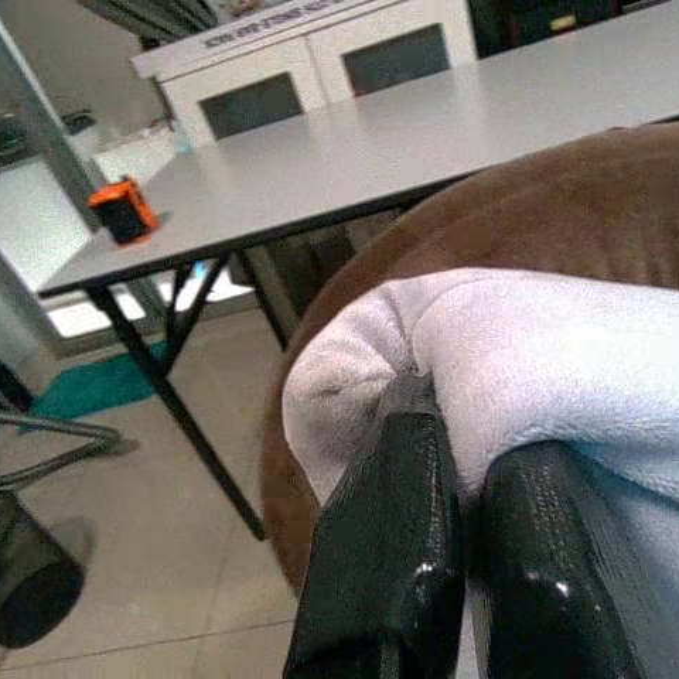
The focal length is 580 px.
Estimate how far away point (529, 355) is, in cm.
7.7
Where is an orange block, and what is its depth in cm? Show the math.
Pixel: (123, 211)
Opposite edges: (106, 184), (140, 239)
Size in the image = √((140 − 106)² + (239 − 184)²) = 65 px
Real size ≈ 10.2 cm
Depth = focal length × real size / size in the image = 580 × 10.2 / 65 = 91.0 cm
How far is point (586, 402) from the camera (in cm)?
7.1
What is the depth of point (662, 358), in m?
0.08
